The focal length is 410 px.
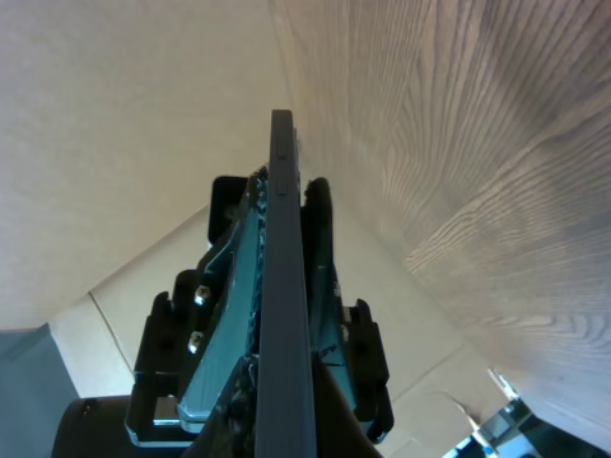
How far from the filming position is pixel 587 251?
0.35m

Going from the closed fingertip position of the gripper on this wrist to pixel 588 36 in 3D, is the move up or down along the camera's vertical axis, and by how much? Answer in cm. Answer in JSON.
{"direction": "up", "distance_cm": 13.8}

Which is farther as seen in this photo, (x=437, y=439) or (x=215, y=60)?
(x=437, y=439)

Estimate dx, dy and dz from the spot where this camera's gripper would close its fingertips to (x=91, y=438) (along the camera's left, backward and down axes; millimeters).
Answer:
(100, -99, 66)

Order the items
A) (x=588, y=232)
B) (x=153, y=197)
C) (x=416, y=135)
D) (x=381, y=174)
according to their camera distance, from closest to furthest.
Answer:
(x=588, y=232), (x=416, y=135), (x=381, y=174), (x=153, y=197)

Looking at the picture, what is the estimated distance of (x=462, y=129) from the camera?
1.246 ft

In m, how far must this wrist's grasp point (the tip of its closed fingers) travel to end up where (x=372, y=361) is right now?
0.09

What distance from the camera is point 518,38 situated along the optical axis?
261 mm

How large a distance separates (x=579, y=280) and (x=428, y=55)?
0.25m

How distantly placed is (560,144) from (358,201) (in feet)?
1.97

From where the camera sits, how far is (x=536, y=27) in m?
0.24

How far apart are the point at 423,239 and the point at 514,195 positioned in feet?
1.04

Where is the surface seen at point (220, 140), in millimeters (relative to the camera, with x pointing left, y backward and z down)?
(160, -778, -167)

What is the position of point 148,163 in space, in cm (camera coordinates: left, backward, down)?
(26.8, -69.7, -11.2)

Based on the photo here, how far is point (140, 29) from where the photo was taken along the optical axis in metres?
0.47

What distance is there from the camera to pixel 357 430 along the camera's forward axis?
62 millimetres

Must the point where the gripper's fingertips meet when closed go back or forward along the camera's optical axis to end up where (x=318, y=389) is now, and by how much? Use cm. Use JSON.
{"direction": "back", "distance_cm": 2.1}

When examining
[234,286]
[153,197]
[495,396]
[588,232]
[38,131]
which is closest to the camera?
[234,286]

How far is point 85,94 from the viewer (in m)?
0.49

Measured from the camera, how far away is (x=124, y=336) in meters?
1.03

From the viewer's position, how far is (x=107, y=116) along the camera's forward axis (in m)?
0.55

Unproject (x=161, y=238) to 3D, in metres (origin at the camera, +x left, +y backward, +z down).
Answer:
(0.347, -0.983, 0.023)

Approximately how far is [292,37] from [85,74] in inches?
10.76

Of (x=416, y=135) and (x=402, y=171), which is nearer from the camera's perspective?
(x=416, y=135)

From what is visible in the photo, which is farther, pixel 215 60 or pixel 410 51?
pixel 215 60

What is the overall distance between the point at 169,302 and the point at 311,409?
0.14 meters

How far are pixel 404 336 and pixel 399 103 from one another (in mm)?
627
